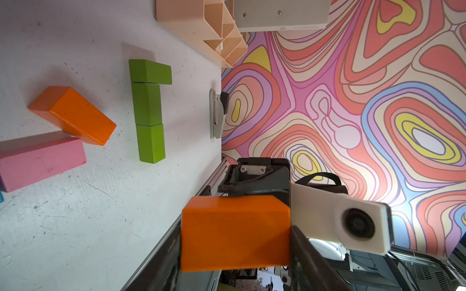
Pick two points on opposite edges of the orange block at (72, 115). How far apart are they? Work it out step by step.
Actual size: about 3.9 cm
Endpoints: (64, 130), (83, 97)
Apparent size = sqrt((83 - 64)^2 + (130 - 97)^2) = 38 px
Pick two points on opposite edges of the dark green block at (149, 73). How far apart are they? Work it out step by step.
Actual size: about 3.0 cm
Endpoints: (149, 82), (151, 61)
Apparent size = sqrt((151 - 149)^2 + (82 - 61)^2) = 21 px
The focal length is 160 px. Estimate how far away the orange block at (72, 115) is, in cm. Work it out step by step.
Depth = focal length * actual size / apparent size = 160 * 3.9 / 38 = 16.4 cm
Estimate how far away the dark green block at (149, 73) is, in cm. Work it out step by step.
Depth = focal length * actual size / apparent size = 160 * 3.0 / 21 = 22.9 cm
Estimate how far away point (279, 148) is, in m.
0.684
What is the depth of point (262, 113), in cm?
66.6
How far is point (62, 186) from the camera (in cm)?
18.0
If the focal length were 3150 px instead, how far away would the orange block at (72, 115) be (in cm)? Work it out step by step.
Depth = focal length * actual size / apparent size = 3150 * 3.9 / 38 = 323.3 cm
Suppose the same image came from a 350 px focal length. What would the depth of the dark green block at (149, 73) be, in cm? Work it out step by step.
Depth = focal length * actual size / apparent size = 350 * 3.0 / 21 = 50.0 cm
